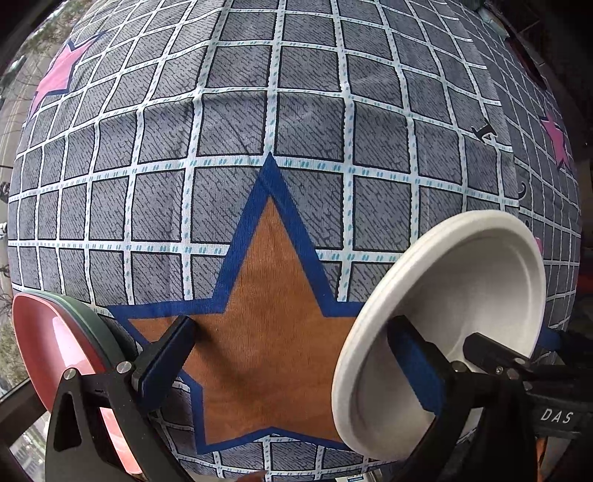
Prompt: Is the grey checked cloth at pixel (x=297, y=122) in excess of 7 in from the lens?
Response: No

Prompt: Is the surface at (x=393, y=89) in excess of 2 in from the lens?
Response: Yes

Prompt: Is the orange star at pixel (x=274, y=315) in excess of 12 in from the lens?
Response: No

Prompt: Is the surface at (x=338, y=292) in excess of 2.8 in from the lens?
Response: Yes

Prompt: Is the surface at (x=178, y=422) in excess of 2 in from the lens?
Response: Yes

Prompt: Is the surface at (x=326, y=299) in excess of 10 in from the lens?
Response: No

